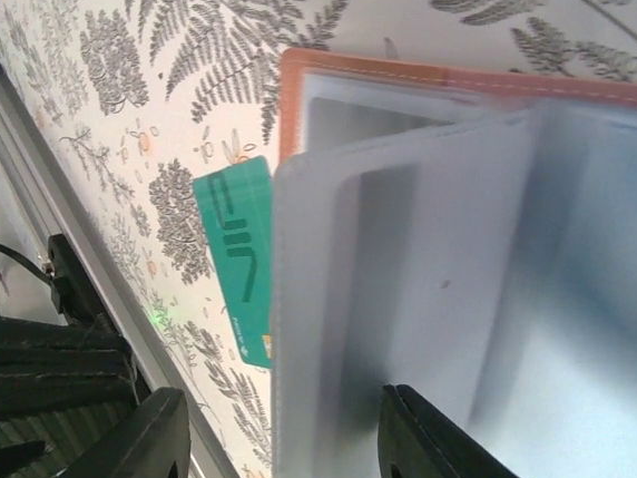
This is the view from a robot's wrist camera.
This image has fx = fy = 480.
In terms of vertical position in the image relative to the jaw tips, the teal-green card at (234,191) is further up.
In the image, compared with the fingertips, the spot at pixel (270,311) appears higher.
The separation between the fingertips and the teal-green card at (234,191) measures 0.108 m.
